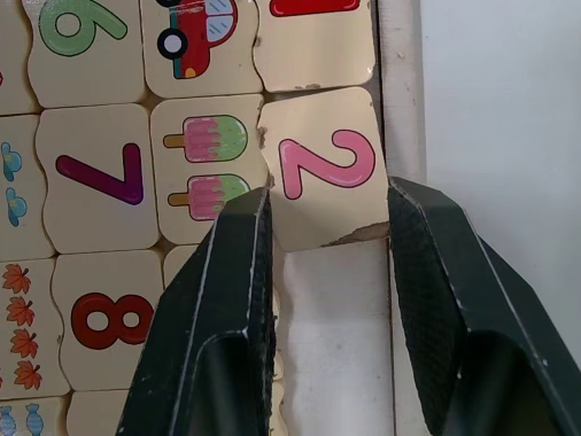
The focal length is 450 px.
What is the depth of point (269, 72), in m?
0.11
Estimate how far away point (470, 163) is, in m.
0.11
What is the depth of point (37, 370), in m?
0.12
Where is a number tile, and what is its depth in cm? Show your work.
Position in the image: (320, 143)
Opposite edges: (313, 96), (336, 243)
Size in pixels = √((336 - 313)² + (243 - 96)²) = 149 px
Real size ≈ 3.5 cm
Distance = focal length · real size / size in pixels = 450 · 3.5 / 149 = 10.6 cm
